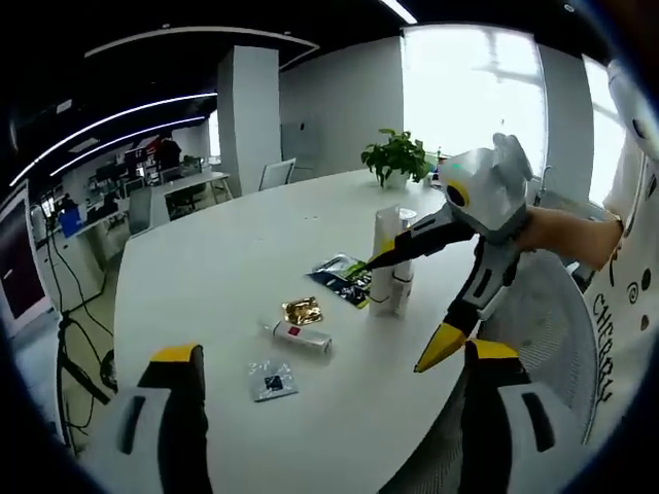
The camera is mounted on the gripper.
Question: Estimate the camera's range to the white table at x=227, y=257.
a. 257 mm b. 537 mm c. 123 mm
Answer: b

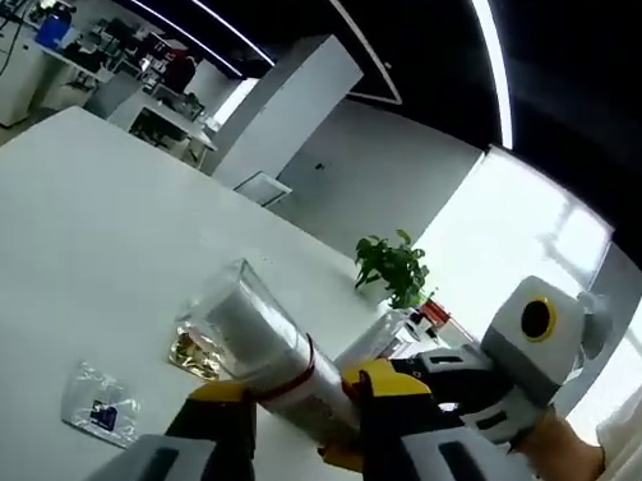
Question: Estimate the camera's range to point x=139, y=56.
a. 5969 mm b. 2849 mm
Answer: b

